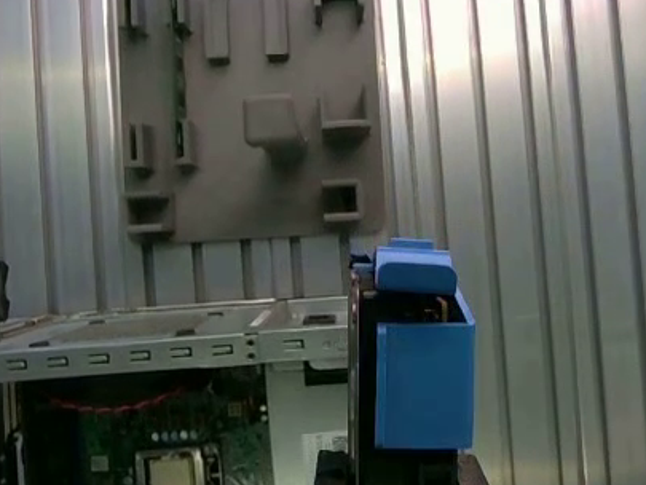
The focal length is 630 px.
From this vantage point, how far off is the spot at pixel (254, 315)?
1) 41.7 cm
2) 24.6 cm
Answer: 1
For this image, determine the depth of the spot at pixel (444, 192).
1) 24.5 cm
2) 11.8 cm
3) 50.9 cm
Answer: 3
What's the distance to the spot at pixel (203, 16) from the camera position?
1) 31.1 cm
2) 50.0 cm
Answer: 2
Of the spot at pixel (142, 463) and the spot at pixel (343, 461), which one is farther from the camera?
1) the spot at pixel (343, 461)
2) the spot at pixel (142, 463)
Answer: 2
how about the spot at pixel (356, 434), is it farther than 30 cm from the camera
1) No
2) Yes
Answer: 1
